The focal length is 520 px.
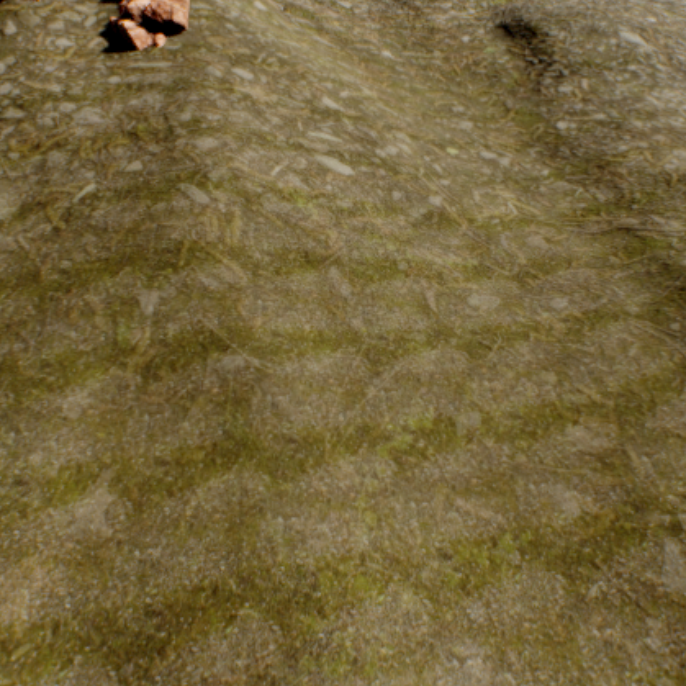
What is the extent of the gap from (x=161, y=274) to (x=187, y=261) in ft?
2.74

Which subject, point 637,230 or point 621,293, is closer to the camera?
point 621,293

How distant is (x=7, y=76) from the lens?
824 inches

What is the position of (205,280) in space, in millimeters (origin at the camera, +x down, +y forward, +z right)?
(-1901, 15419, -4004)

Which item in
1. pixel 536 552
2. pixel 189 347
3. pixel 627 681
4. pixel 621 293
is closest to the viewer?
pixel 627 681

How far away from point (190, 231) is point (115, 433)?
254 inches

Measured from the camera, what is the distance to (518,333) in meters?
16.3

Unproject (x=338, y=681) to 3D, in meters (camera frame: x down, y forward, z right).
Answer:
(6.05, 10.24, -0.06)

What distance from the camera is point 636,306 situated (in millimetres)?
16746

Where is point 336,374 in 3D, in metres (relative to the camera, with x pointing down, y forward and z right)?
(0.77, 14.48, -0.15)

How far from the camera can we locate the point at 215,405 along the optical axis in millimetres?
13596

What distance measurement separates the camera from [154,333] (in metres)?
14.6

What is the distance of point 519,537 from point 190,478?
7.61 m

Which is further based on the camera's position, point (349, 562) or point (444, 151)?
point (444, 151)

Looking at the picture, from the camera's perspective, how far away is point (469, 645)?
10.8m

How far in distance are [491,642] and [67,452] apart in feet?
33.2

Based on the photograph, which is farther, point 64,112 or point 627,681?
point 64,112

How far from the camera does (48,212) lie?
56.6 ft

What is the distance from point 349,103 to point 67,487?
19.3 metres

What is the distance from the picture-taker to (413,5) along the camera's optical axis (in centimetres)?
3686

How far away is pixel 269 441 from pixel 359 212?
9562 millimetres

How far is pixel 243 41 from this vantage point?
938 inches

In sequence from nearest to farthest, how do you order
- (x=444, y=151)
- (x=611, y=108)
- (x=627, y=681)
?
(x=627, y=681) < (x=444, y=151) < (x=611, y=108)
